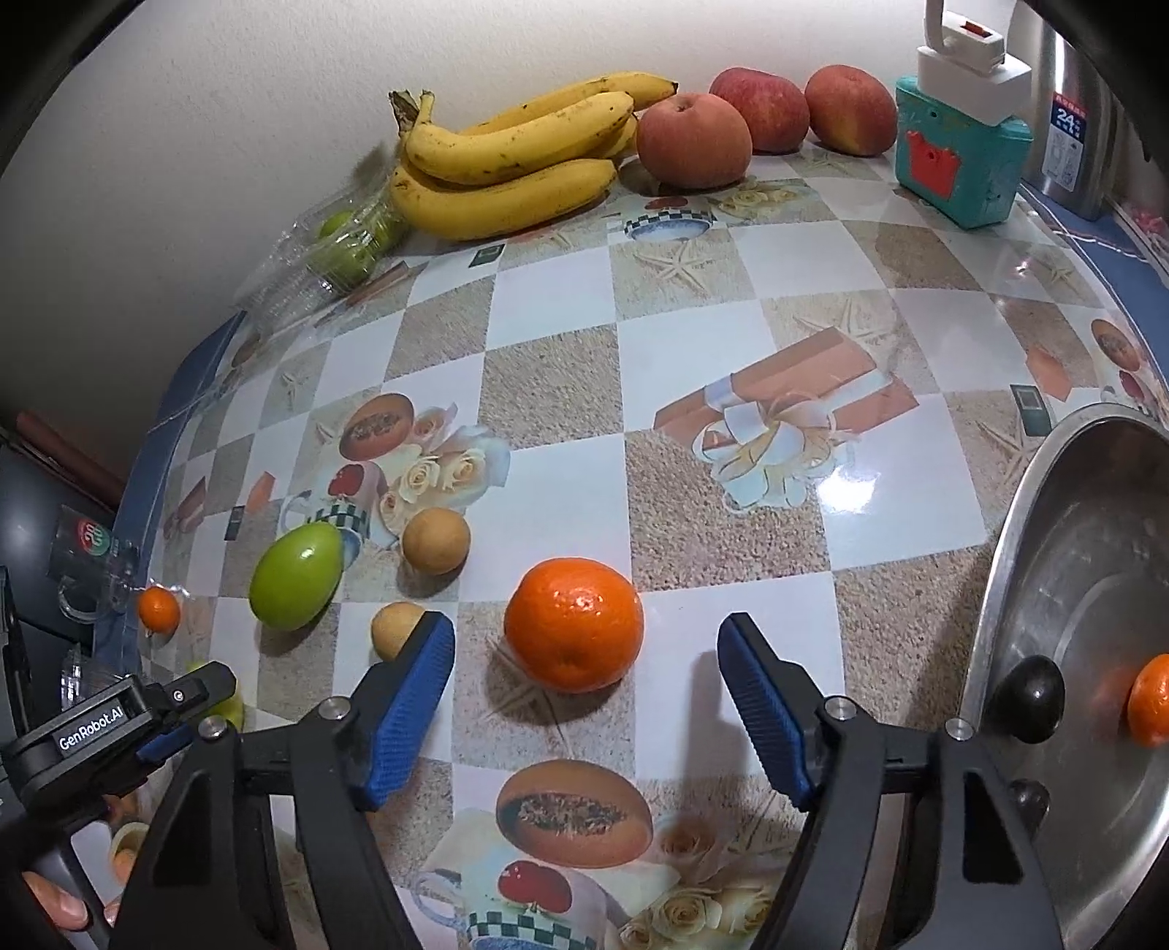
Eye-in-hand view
Question: If sunlight bounced off a mirror at the green apple at (298, 572) and landed on the tangerine at (574, 621), which way in the frame would the reflected light travel, left or right?
Options: left | right
Answer: right

Question: Interpolating halfway from the tangerine at (574, 621) toward the green apple at (298, 572), is the new point to the left or right of where you started?
Options: left | right
Answer: left

